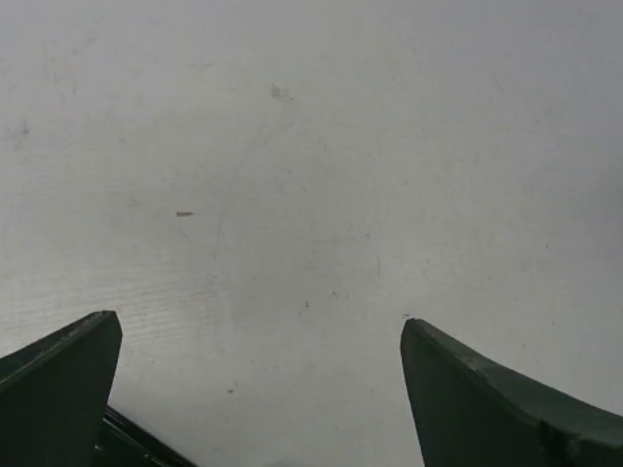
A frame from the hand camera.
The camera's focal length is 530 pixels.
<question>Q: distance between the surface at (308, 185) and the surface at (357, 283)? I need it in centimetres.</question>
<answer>Around 8.6 cm, point to point.</answer>
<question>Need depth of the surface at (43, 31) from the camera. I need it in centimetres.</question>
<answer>I'd say 38.1 cm.</answer>
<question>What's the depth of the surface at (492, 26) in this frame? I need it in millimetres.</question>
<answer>528 mm or so.</answer>
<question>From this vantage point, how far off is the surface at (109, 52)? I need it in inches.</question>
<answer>About 15.5 in from the camera.</answer>
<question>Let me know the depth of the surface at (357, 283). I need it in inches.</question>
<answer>16.3 in, roughly.</answer>
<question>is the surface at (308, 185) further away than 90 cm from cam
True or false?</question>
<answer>False</answer>
